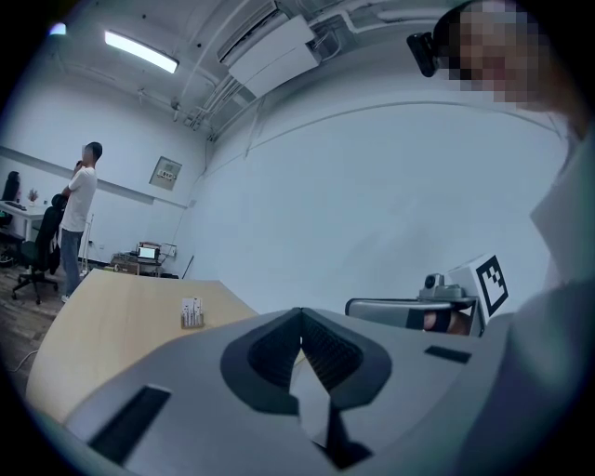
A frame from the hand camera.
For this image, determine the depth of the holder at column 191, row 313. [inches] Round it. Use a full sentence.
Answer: The distance from the camera to the holder at column 191, row 313 is 19in.
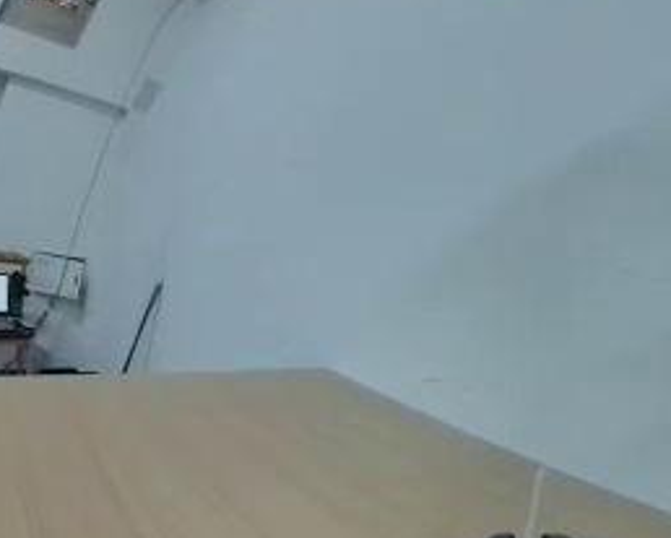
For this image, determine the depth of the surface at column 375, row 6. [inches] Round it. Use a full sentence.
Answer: The distance from the camera to the surface at column 375, row 6 is 38in.
